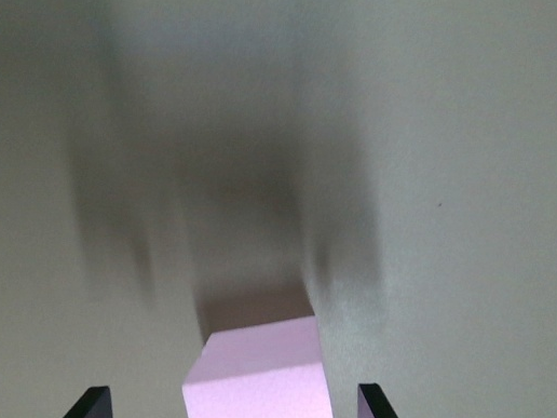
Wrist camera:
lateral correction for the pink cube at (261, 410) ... right
